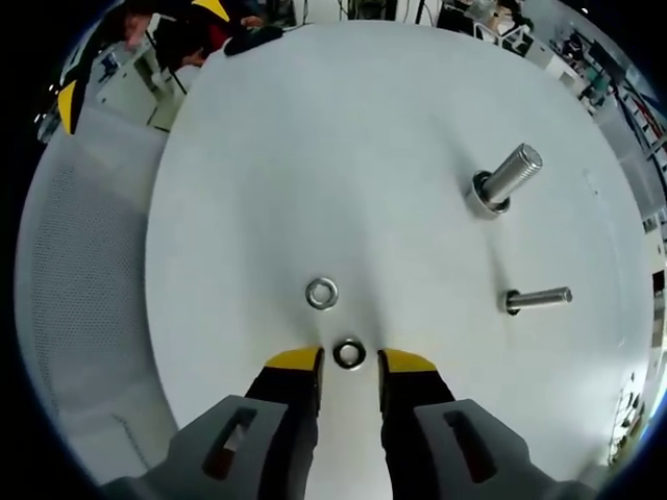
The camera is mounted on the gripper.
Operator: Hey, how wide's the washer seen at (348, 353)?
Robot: 1.9 cm
